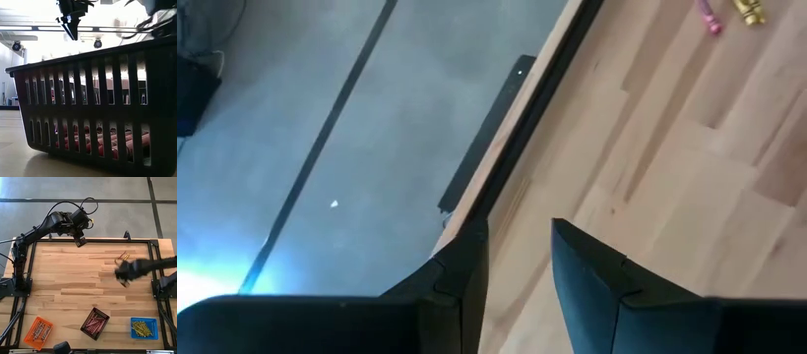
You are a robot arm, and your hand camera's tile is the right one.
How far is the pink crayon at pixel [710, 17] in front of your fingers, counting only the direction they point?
Still 301 mm.

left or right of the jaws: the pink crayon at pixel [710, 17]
I'd say right.

